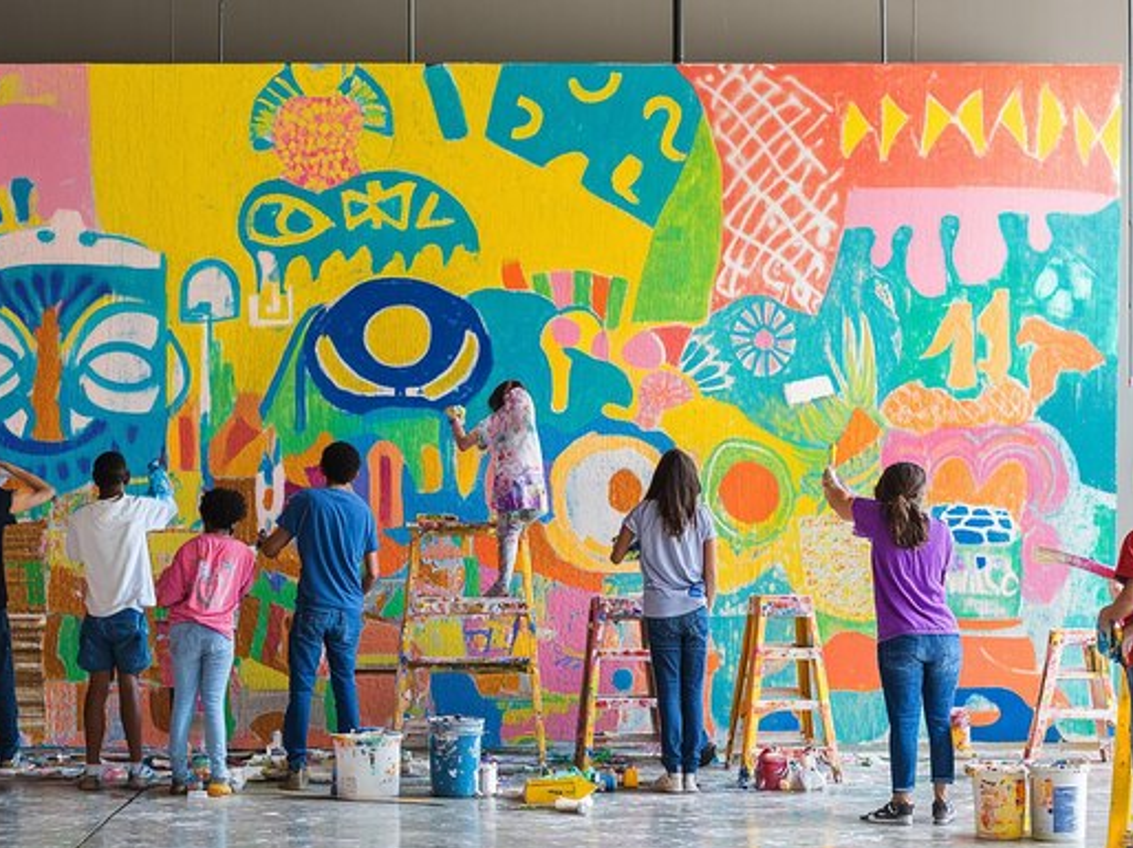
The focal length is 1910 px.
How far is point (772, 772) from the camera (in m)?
9.367
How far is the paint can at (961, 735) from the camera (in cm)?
1072.7
